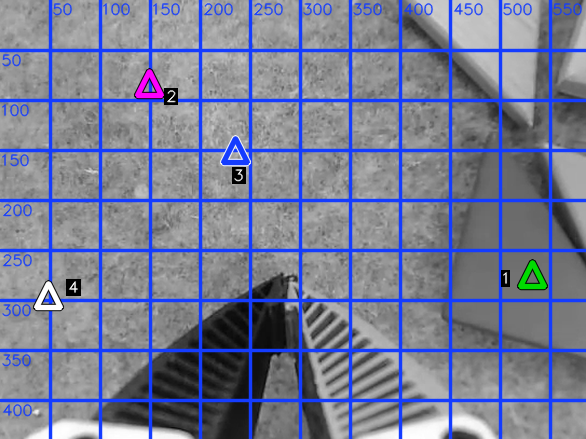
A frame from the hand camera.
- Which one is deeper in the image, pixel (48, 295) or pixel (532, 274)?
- pixel (48, 295)
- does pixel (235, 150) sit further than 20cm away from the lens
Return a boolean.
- false
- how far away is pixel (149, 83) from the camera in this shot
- 15.2cm
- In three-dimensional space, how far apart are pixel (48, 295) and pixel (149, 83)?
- 7.5cm
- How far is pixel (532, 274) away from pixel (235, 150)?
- 8.5cm
